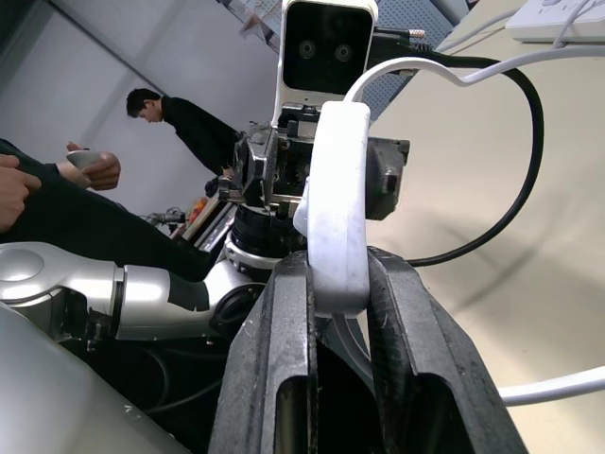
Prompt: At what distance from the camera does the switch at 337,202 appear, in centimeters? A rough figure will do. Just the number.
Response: 9

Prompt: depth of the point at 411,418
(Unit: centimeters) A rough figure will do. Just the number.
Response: 6

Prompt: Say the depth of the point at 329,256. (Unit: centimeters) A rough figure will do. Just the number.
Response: 8

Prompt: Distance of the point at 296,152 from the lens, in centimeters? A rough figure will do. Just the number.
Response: 18

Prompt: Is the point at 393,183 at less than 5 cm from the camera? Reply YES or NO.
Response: NO

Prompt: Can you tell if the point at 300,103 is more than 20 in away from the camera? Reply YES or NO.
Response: NO

